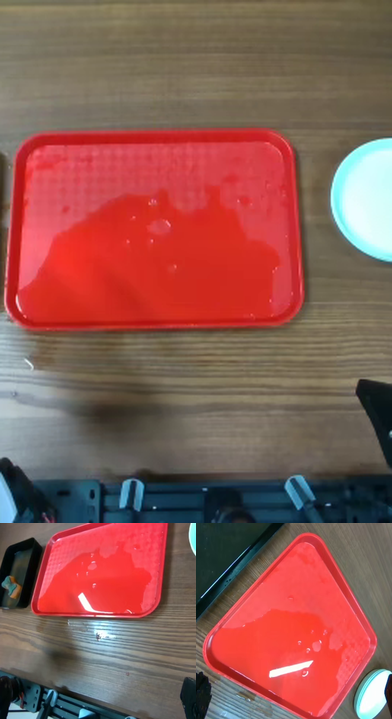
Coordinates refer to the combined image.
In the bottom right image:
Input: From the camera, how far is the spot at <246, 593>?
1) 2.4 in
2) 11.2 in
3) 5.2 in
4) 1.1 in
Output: 2) 11.2 in
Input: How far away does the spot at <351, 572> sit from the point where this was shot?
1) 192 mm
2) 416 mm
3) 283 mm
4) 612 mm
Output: 2) 416 mm
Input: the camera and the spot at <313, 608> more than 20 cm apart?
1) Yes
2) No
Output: 1) Yes
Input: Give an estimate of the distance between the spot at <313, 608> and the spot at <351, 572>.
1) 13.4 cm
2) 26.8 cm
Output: 1) 13.4 cm
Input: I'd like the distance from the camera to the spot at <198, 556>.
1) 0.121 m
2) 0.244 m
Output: 2) 0.244 m
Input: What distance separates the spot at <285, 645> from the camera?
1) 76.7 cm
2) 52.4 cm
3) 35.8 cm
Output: 3) 35.8 cm
